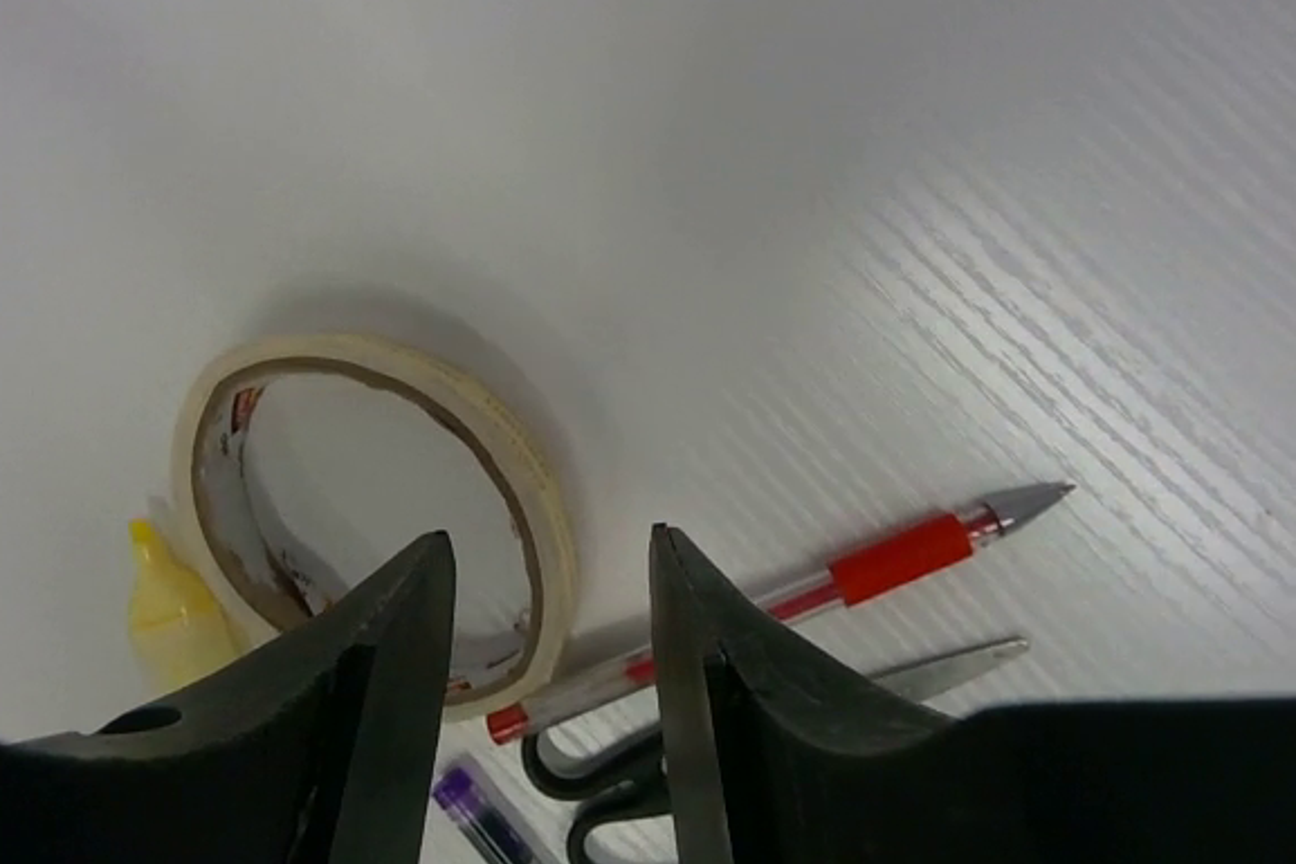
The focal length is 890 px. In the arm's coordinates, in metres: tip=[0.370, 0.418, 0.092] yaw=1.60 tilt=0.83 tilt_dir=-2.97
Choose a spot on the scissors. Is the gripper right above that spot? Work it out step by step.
Scissors: pixel (618, 784)
Going straight down, the gripper lands at: (598, 498)
Offset right in the picture ~ 0.004 m
Offset up in the picture ~ -0.069 m
Picture right, in the arm's axes = (cos(yaw), sin(yaw)) = (cos(1.60), sin(1.60)) = (-0.029, 1.000)
Picture up, in the arm's axes = (-sin(yaw), cos(yaw)) = (-1.000, -0.029)
Move = offset right * picture right + offset up * picture up = 0.004 * (-0.029, 1.000) + (-0.069) * (-1.000, -0.029) = (0.069, 0.006) m
Goal = tip + move = (0.370, 0.418) + (0.069, 0.006) = (0.439, 0.424) m
Distance to move = sqrt(0.069**2 + 0.006**2) = 0.069 m
Lined up (within 0.02 m)? 0.069 >= 0.02, so no
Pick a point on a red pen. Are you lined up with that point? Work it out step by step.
Red pen: pixel (948, 537)
Going straight down, the gripper lands at: (598, 498)
Offset right in the picture ~ 0.077 m
Offset up in the picture ~ -0.007 m
Picture right, in the arm's axes = (cos(yaw), sin(yaw)) = (cos(1.60), sin(1.60)) = (-0.029, 1.000)
Picture up, in the arm's axes = (-sin(yaw), cos(yaw)) = (-1.000, -0.029)
Move = offset right * picture right + offset up * picture up = 0.077 * (-0.029, 1.000) + (-0.007) * (-1.000, -0.029) = (0.005, 0.077) m
Goal = tip + move = (0.370, 0.418) + (0.005, 0.077) = (0.375, 0.495) m
Distance to move = sqrt(0.005**2 + 0.077**2) = 0.077 m
Lined up (within 0.02 m)? 0.077 >= 0.02, so no
